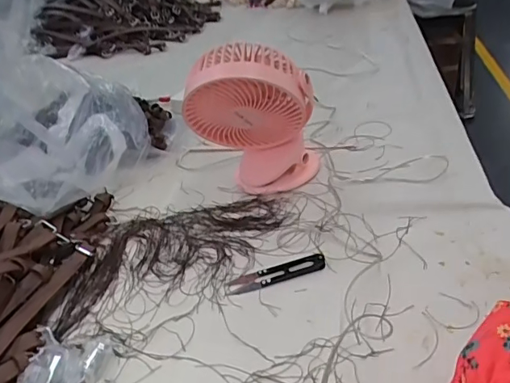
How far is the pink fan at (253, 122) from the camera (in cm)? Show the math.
Edges: (251, 43), (251, 193)
True size ≈ 17.7 cm
Size in the image = 193 - 43 = 150 px
Focal length ≈ 480 px
Depth = focal length · true size / size in the image = 480 · 17.7 / 150 = 56.6 cm
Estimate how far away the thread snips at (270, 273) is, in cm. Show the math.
Edges: (227, 294), (325, 263)
True size ≈ 10.5 cm
Size in the image = √((325 - 227)² + (294 - 263)²) = 103 px
Depth = focal length · true size / size in the image = 480 · 10.5 / 103 = 48.9 cm
